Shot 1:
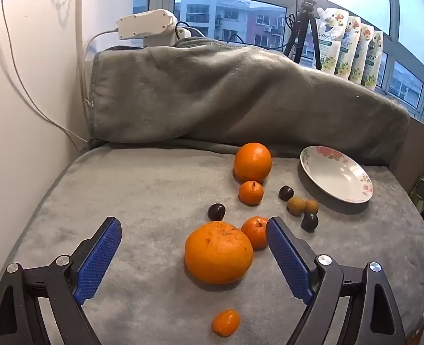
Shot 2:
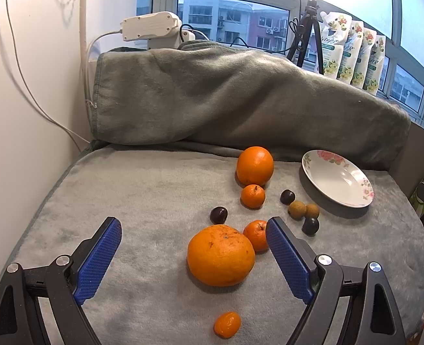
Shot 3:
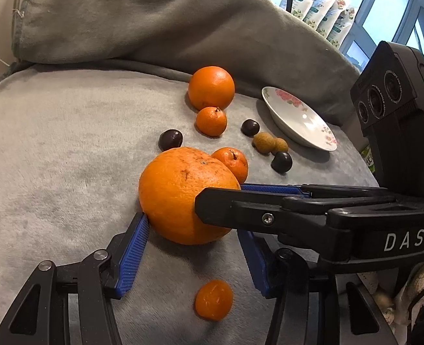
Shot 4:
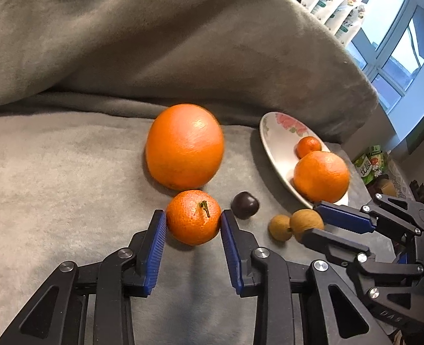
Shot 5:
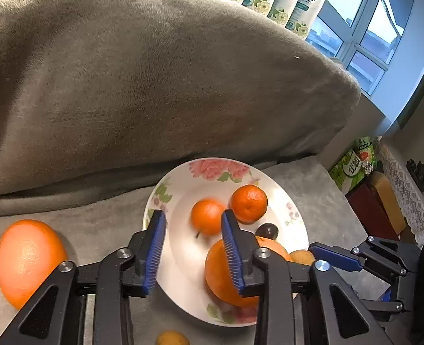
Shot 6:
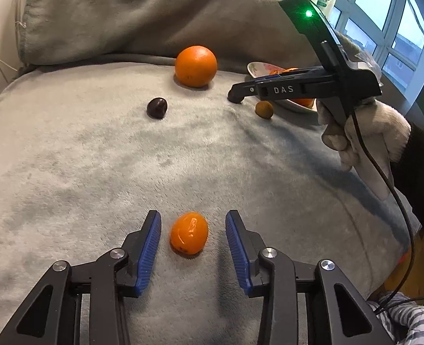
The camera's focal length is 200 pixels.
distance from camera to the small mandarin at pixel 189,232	11.7 cm
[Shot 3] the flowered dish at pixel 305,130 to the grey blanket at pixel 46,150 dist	40.8 cm
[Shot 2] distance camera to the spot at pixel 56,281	4.9 cm
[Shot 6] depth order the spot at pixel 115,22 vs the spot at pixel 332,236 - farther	the spot at pixel 115,22
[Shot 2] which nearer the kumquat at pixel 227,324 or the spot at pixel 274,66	the kumquat at pixel 227,324
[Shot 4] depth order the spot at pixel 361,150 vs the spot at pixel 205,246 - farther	the spot at pixel 361,150
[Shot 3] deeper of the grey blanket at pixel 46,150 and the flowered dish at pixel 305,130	the flowered dish
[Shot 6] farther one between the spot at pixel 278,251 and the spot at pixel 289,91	the spot at pixel 289,91
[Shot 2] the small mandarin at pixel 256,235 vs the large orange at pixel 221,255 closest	the large orange
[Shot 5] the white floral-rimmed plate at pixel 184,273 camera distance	15.2 cm
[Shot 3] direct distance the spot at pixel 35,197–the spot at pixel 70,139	7.0 cm
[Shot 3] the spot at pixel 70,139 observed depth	15.1 cm
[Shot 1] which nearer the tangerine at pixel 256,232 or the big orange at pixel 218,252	the big orange
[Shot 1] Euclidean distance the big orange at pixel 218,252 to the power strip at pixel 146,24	38.0 cm
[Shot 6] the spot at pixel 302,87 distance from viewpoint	15.5 cm
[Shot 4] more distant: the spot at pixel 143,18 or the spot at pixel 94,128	the spot at pixel 94,128
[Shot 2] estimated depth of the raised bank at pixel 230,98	32.8 cm
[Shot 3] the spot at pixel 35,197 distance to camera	10.4 cm
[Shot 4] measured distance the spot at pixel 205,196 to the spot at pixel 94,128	12.4 cm
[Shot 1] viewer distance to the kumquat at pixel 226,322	14.4 cm
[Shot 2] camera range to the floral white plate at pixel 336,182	36.5 cm
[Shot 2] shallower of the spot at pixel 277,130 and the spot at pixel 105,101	the spot at pixel 105,101
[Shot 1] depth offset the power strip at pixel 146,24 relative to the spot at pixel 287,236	18.5 cm
